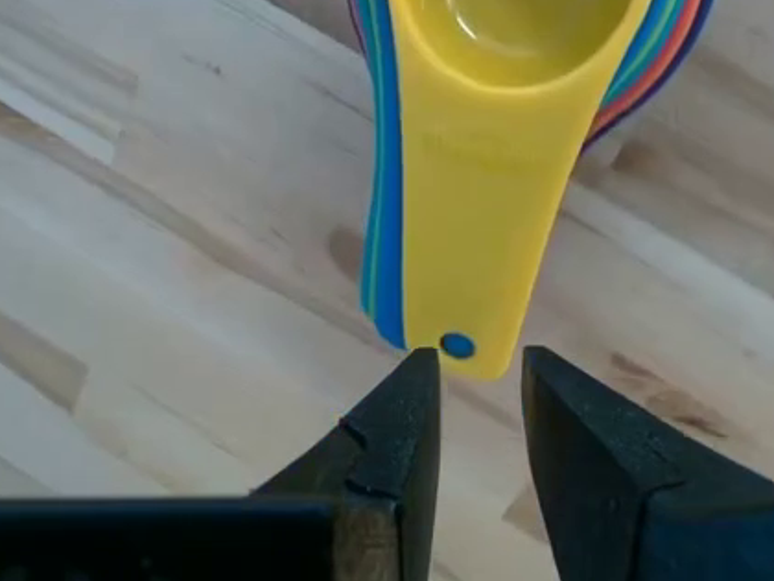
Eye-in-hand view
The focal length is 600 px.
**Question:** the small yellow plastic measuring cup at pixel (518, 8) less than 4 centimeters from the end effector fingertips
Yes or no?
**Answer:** No.

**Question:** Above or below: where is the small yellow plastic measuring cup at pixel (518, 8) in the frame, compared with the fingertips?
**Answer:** Above.

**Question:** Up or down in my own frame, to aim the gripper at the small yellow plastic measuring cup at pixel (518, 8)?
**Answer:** Up.

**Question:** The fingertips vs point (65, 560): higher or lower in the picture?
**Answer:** Higher.

